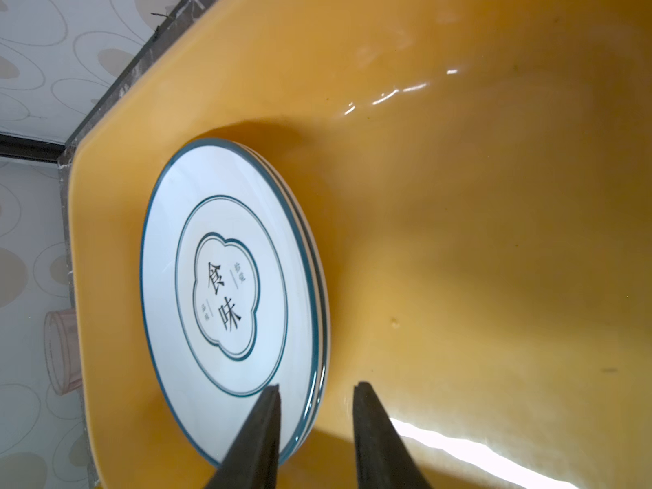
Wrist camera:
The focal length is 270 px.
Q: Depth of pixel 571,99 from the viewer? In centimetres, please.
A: Somewhere near 9.7 centimetres.
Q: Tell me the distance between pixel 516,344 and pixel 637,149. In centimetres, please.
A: It comes to 7.3 centimetres.
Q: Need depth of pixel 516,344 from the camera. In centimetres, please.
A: About 11.2 centimetres.
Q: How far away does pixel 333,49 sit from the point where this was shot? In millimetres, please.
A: I'd estimate 109 millimetres.
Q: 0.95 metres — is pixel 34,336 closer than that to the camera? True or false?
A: True
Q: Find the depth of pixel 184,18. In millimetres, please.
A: It's 237 millimetres away.
